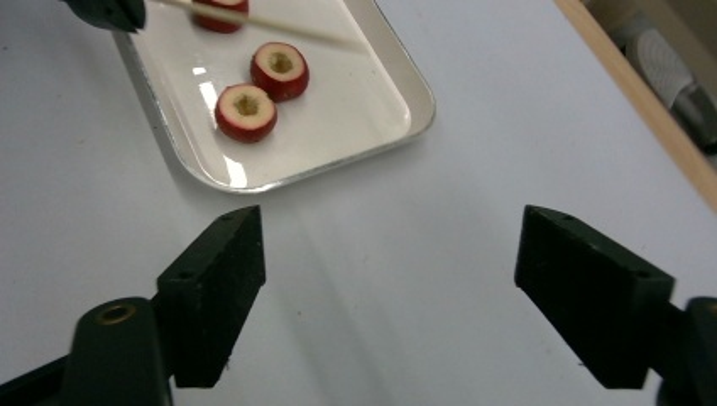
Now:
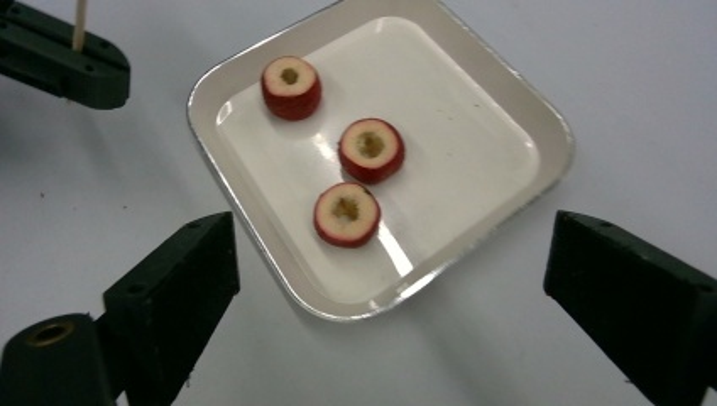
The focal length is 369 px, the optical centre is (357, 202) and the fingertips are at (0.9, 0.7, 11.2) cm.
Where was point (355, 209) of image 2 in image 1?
[255, 107]
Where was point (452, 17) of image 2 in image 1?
out of view
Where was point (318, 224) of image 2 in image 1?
[219, 108]
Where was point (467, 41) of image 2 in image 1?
[376, 19]
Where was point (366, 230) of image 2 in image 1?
[260, 125]
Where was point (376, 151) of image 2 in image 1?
[284, 70]
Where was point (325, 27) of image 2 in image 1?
out of view
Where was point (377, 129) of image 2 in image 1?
[290, 53]
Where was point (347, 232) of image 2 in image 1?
[243, 121]
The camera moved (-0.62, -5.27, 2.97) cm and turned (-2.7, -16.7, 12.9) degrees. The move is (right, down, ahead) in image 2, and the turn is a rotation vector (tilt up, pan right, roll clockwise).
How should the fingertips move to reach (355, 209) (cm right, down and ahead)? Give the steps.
In image 1: (255, 107)
Lens distortion: small
Corrected for the turn = (255, 107) rotated by (2.7, 16.7, -12.9) degrees = (344, 106)
Parallax in y = 106 - 209 = -103 px
Pixels from centre = 106 - 202 = -96 px
Depth = (focal length * move down - pixels from centre * move ahead) / parallax = (369 * (-5.27) - (-96) * 2.97) / (-103) = (-1944.63 - (-285.12)) / (-103) = -1659.51 / (-103) = 16.1 cm
Right of the camera = (x - centre x) * depth / focal length = (355 - 357) * 16.1 / 369 = -0.1 cm
Down from the camera = (y - centre y) * depth / focal length = (209 - 202) * 16.1 / 369 = 0.3 cm
From the fingertips = (right, down, depth) - fingertips = (-0.1, 0.3, 16.1) - (0.9, 0.7, 11.2) = (-1.0, -0.4, 4.9) cm
Between the fingers? no
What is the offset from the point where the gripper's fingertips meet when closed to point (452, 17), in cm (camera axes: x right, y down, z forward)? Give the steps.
In image 1: out of view, so can't triangulate
Estimated depth: about 20.0 cm
Right of the camera = (x - centre x) * depth / focal length = (452 - 357) * 20.0 / 369 = 5.1 cm
Down from the camera = (y - centre y) * depth / focal length = (17 - 202) * 20.0 / 369 = -10.0 cm
From the fingertips = (right, down, depth) - fingertips = (5.1, -10.0, 20.0) - (0.9, 0.7, 11.2) = (4.2, -10.7, 8.8) cm
Between the fingers? no
